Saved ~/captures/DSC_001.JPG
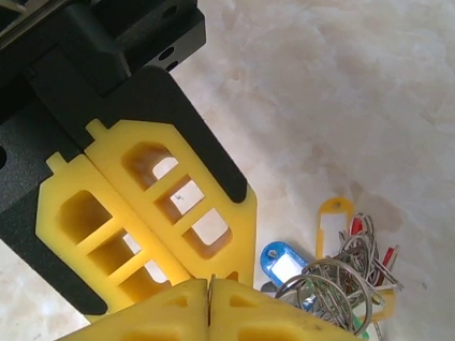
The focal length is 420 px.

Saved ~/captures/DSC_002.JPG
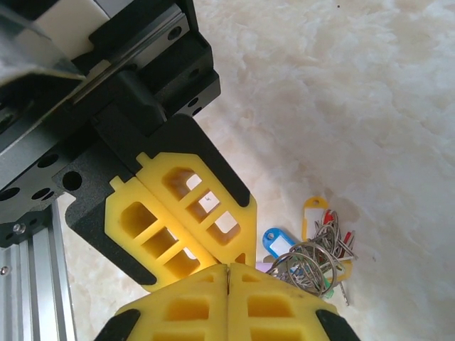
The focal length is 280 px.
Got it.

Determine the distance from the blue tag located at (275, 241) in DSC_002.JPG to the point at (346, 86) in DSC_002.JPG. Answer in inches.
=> 7.4 inches
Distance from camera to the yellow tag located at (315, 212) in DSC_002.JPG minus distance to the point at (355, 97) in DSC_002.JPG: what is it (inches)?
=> -1.6 inches
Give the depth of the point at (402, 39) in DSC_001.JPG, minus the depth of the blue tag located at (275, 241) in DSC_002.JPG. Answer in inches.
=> 2.4 inches
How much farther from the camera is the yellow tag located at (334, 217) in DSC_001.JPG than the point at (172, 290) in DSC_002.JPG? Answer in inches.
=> 7.7 inches
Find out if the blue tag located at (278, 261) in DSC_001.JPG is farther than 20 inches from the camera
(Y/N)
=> N
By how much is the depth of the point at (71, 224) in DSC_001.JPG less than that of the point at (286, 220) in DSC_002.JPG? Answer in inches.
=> 6.3 inches
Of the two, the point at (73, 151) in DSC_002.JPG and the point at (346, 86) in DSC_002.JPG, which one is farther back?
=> The point at (346, 86) in DSC_002.JPG
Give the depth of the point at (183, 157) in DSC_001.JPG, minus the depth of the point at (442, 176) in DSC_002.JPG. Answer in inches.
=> -5.4 inches
